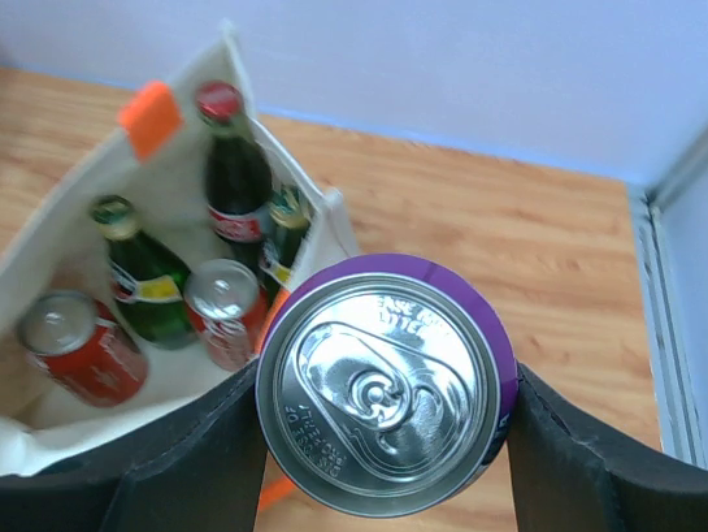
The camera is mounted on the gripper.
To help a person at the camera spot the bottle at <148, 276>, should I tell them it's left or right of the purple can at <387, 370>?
Left.
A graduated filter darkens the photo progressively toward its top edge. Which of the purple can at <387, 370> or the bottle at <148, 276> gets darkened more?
The bottle.
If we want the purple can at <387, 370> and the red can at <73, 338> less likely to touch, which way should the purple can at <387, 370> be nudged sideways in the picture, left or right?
Right.
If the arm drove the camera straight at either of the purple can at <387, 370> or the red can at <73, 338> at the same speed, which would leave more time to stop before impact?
The red can.
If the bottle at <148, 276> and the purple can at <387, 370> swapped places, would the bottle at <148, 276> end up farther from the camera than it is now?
No.
